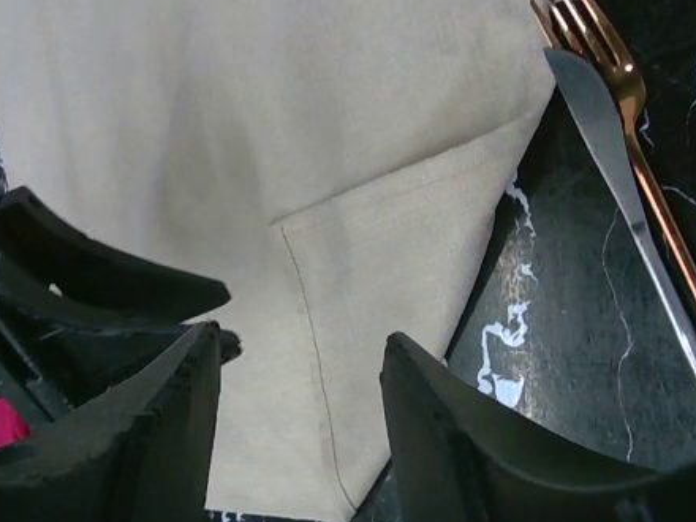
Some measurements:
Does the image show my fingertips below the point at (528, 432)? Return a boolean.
false
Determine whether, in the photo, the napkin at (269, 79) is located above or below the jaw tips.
above
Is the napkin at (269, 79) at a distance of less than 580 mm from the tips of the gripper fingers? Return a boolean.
true
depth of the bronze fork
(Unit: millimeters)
241
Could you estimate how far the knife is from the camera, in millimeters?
241
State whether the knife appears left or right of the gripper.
right
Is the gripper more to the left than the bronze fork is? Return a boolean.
true
